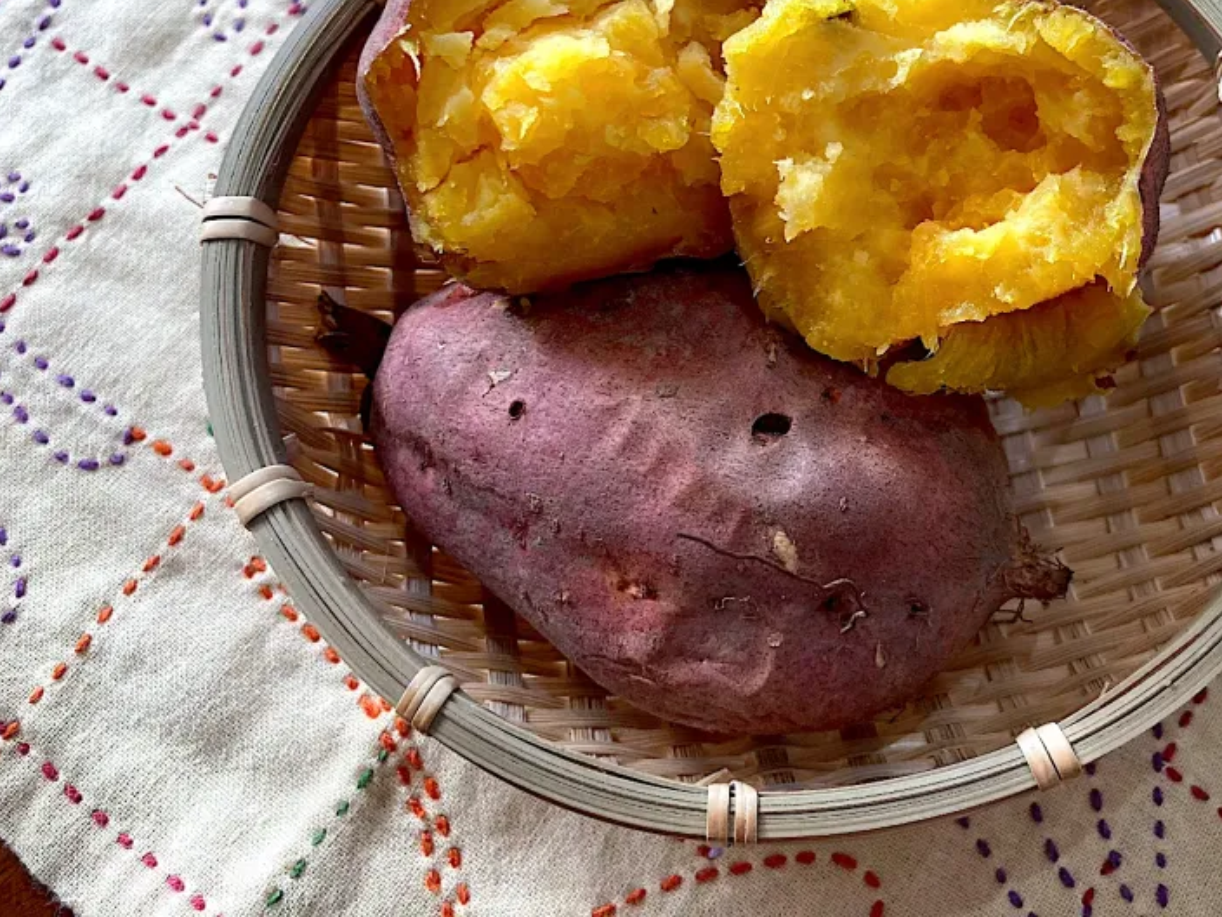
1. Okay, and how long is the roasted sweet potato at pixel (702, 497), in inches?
5.0 inches
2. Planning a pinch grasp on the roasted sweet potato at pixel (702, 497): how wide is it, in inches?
2.8 inches
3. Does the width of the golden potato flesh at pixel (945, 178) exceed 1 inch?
yep
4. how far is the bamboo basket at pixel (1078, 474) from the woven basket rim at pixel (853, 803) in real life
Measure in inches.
3.7 inches
